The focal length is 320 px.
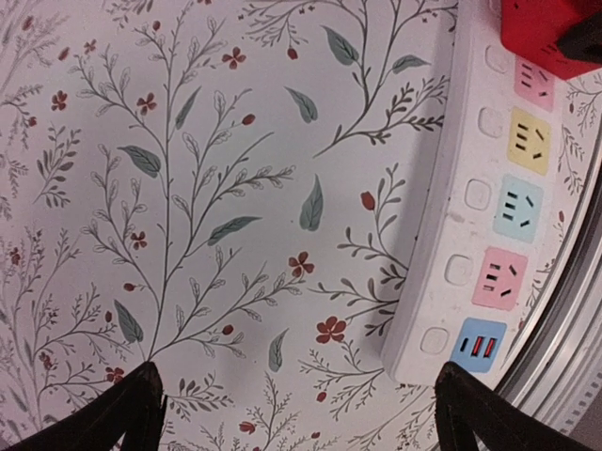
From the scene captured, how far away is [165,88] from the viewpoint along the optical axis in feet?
0.588

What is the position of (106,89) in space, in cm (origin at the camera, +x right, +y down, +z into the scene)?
(-13.0, -8.9, 17.9)

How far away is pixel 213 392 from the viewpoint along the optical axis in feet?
0.635

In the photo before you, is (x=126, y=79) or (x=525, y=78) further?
(x=126, y=79)

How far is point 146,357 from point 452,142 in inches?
9.37

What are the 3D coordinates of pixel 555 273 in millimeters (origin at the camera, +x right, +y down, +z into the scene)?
(195, 41, 188)

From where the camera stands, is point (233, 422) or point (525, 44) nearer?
point (525, 44)

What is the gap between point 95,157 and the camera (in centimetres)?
18.2

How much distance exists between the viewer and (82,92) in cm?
17.9

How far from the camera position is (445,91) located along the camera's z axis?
0.179 meters

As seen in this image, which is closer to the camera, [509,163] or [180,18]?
[509,163]

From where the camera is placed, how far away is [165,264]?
18.7cm

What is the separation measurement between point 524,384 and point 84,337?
348 millimetres

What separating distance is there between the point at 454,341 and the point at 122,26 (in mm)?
297

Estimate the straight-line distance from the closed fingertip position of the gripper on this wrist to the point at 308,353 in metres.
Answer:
0.104

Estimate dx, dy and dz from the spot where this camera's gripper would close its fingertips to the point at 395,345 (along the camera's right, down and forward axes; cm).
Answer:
(5.6, 2.0, 7.9)

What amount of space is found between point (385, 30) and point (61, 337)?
32.2cm

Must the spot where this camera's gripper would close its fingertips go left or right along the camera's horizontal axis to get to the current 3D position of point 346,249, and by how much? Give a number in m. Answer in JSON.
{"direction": "right", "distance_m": 0.028}

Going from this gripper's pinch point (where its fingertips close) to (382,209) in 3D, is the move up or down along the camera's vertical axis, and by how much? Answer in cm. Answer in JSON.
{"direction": "up", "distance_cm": 5.9}

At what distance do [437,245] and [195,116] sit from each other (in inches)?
6.18

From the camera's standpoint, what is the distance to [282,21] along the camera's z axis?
6.92 inches

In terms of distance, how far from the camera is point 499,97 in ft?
0.492

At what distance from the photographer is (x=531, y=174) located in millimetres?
153

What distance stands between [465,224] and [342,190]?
72 millimetres

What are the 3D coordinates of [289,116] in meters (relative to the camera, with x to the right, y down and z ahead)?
(-0.005, -0.061, 0.181)
